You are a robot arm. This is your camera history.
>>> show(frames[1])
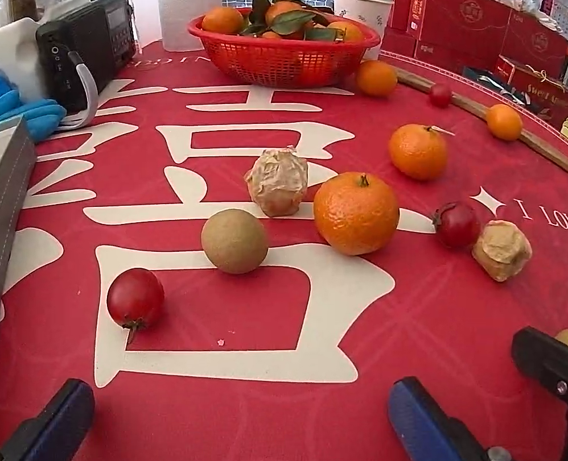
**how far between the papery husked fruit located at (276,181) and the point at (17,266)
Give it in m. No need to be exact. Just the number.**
0.13

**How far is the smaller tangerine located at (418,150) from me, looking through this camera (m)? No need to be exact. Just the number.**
0.18

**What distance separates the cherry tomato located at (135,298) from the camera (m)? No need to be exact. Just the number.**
0.11

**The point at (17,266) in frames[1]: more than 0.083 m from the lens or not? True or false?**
true

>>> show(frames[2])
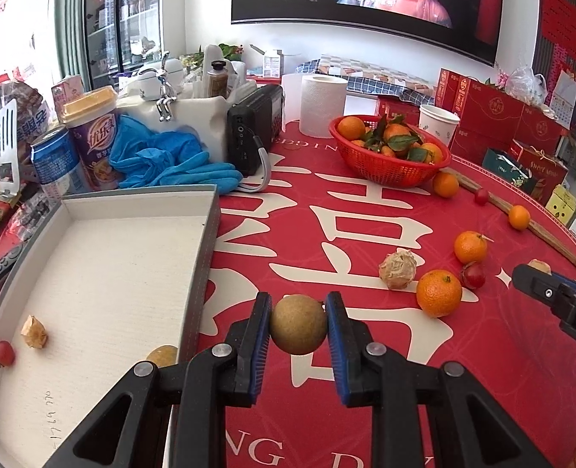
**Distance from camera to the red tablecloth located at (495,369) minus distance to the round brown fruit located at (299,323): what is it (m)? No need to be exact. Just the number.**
0.03

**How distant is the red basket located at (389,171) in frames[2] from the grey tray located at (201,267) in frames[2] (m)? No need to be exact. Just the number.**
0.22

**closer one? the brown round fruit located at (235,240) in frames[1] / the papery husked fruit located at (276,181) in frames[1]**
brown round fruit

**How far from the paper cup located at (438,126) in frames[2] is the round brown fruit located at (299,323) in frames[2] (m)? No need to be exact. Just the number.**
0.38

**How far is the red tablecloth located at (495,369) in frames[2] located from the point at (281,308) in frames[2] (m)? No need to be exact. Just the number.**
0.18

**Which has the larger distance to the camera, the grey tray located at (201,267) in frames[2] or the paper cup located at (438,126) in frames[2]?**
paper cup

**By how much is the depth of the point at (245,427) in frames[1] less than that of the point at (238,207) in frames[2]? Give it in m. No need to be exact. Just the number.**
0.17

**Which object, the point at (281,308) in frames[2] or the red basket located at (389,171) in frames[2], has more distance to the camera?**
red basket located at (389,171) in frames[2]

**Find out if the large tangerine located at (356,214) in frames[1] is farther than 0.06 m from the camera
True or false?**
true

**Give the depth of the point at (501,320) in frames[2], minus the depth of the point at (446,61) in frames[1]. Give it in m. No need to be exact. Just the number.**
-1.02

